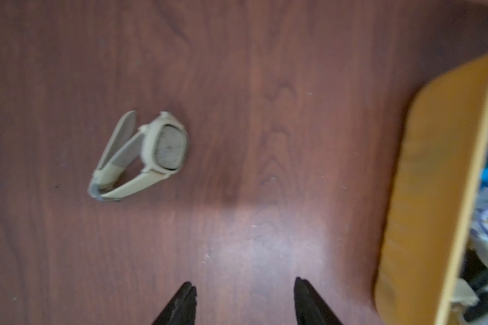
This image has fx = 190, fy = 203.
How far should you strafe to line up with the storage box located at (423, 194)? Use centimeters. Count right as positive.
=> 12.4
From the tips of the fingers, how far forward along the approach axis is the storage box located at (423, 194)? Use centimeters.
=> 5.4
